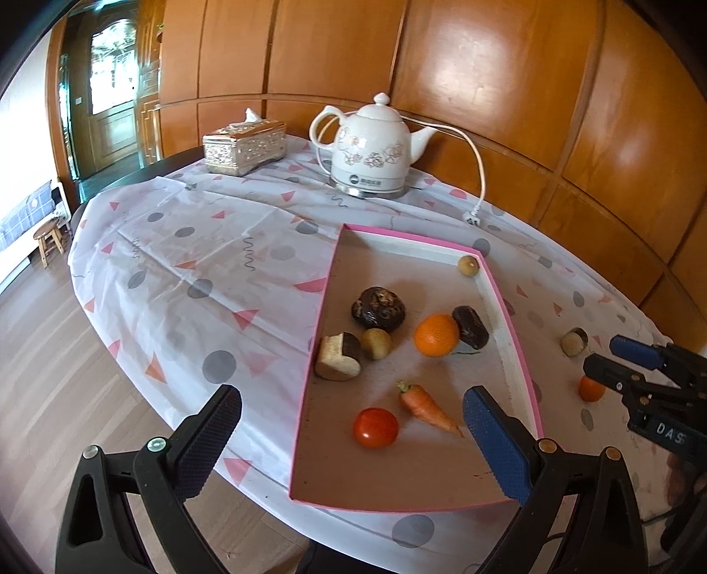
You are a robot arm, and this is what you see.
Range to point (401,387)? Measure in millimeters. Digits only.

193

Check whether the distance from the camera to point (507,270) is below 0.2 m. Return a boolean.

False

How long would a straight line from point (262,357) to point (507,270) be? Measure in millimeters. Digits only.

362

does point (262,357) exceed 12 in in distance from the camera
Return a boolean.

False

